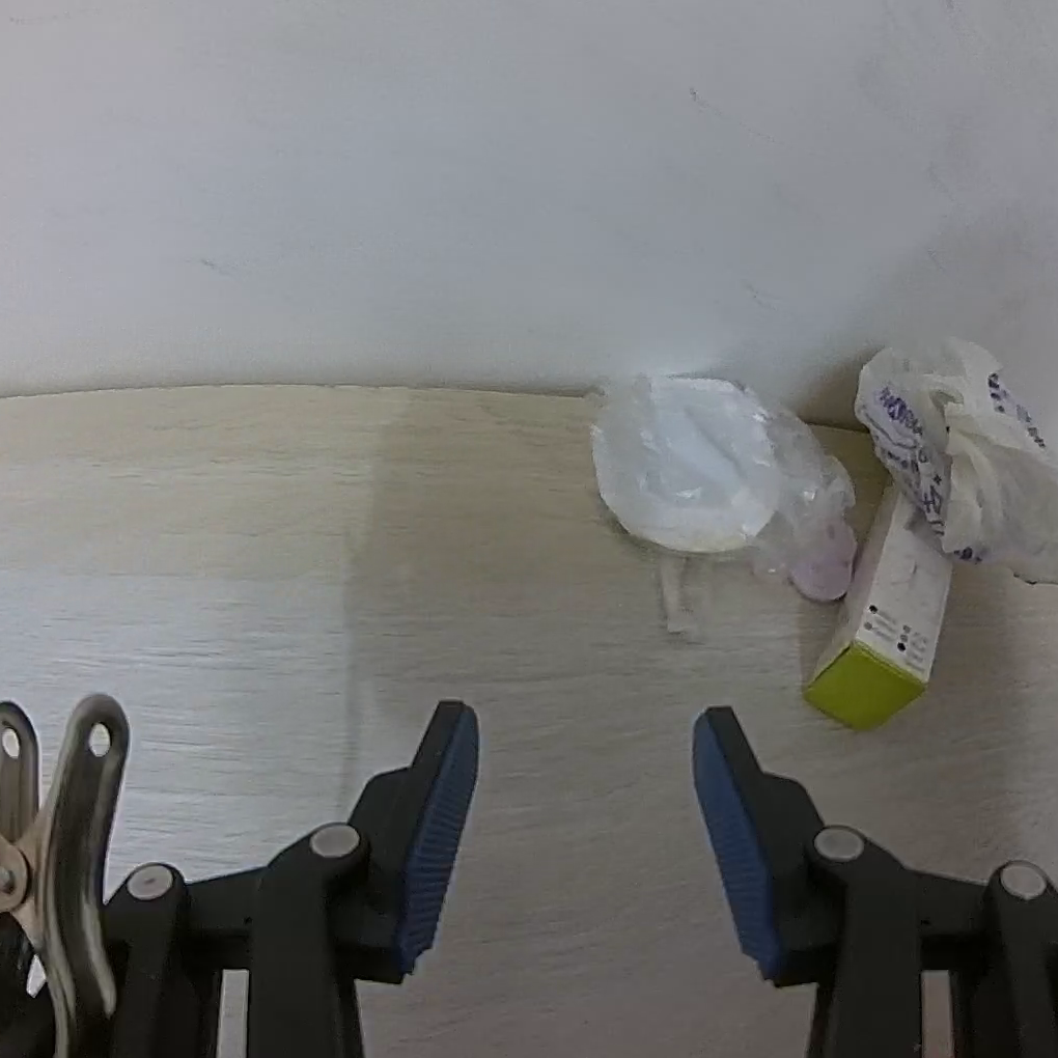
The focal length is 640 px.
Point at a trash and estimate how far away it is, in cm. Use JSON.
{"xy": [701, 470], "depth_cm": 29.9}
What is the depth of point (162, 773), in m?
0.187
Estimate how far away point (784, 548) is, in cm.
30.0
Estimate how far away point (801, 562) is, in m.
0.304
